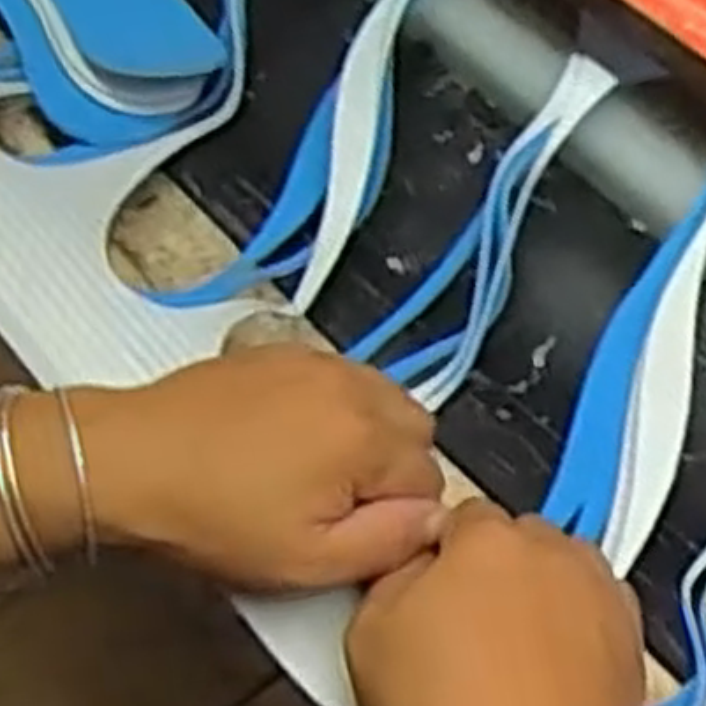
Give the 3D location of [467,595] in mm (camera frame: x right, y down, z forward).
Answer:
(35, 74, 411)

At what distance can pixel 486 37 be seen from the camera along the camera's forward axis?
62.2 centimetres

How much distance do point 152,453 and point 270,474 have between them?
0.127 feet

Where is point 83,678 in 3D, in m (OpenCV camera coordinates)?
(-0.280, 0.339, 1.445)

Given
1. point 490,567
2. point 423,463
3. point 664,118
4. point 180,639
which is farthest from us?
point 180,639

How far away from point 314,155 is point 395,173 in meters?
0.051

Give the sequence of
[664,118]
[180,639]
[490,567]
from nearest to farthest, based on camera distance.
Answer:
[490,567] < [664,118] < [180,639]

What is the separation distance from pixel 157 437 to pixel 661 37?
0.263 meters

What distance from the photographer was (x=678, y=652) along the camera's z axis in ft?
1.636

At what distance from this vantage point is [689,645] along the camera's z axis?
0.497 m

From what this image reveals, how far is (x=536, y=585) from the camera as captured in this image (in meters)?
0.410

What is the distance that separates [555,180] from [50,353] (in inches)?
9.61

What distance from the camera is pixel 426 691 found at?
0.397 m

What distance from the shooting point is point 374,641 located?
0.412m

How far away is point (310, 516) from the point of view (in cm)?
43.3

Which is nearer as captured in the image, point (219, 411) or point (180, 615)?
point (219, 411)

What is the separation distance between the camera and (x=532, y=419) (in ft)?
1.791

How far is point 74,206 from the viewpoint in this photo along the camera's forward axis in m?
0.552

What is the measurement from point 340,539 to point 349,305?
15.6 centimetres

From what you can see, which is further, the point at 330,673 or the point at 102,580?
the point at 102,580

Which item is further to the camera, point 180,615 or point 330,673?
point 180,615

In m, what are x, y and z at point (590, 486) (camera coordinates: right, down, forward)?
(0.092, 0.052, 0.515)

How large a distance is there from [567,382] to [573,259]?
0.070 metres
